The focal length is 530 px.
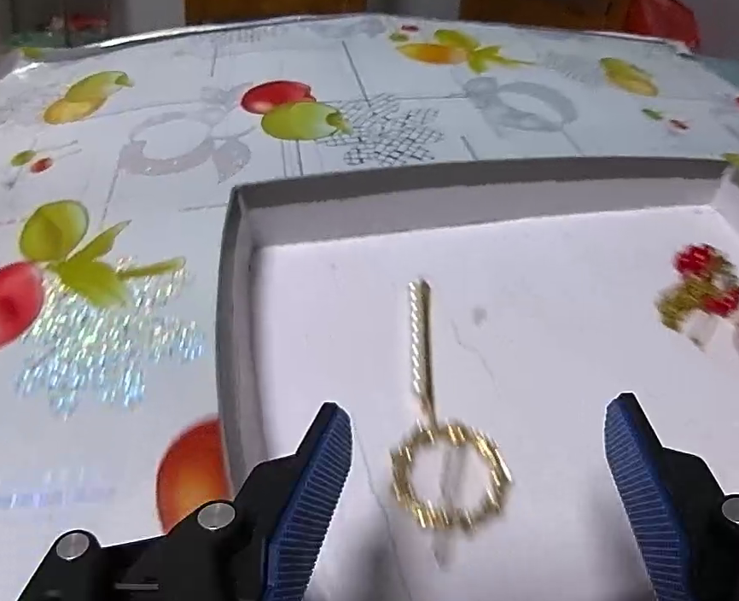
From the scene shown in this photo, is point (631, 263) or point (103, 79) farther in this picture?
point (103, 79)

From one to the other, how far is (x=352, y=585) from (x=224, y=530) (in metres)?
0.085

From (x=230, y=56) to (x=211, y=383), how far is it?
1.031ft

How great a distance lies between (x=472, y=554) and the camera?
152 millimetres

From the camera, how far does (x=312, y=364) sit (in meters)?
0.202

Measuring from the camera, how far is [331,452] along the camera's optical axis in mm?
111

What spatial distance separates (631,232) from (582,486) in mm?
158

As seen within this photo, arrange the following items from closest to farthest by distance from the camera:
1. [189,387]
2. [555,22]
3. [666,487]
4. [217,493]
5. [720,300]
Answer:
[666,487], [217,493], [189,387], [720,300], [555,22]

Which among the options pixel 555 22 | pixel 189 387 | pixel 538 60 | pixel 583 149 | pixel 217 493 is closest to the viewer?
pixel 217 493

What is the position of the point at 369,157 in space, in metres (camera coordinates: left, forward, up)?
(0.002, 0.304, 0.084)

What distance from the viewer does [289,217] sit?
0.236 m

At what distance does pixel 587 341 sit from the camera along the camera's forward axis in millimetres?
212

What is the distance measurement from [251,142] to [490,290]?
177 mm

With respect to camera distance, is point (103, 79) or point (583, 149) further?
point (103, 79)

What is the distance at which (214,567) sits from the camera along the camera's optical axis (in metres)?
0.070

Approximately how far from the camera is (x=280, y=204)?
0.756ft

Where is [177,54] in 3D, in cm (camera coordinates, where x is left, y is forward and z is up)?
(17.8, 40.5, 20.9)

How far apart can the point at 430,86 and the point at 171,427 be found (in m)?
0.308

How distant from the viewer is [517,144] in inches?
12.80

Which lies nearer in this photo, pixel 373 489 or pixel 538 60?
pixel 373 489

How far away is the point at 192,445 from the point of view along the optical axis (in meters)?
0.178

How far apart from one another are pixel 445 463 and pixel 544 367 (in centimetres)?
6.2

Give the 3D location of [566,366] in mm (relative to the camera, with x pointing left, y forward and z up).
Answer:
(-80, 203, -28)
